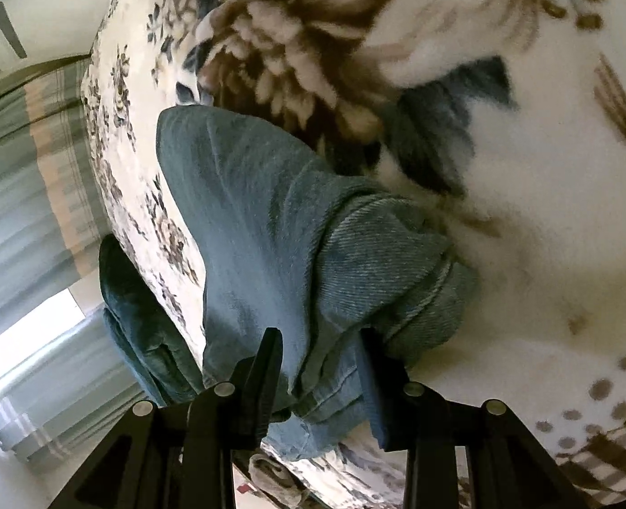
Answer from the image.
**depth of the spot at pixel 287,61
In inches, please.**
Approximately 4.6 inches

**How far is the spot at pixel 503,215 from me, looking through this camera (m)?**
Approximately 0.080 meters

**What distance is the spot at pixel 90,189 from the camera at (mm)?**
Approximately 1126 millimeters

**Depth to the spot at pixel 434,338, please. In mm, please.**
Approximately 97 millimeters

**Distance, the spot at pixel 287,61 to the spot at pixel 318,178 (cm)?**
Approximately 7.1 centimeters

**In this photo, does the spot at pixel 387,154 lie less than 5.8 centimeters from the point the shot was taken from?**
No

